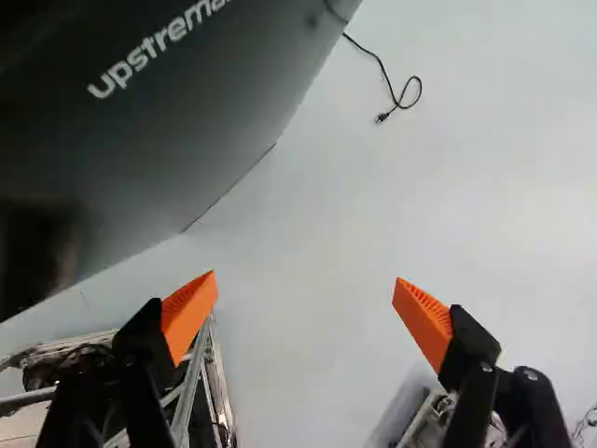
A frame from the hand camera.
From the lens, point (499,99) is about 44 inches away.
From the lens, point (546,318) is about 58 inches away.
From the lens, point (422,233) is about 43 inches away.
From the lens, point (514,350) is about 56 inches away.
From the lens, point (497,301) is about 51 inches away.
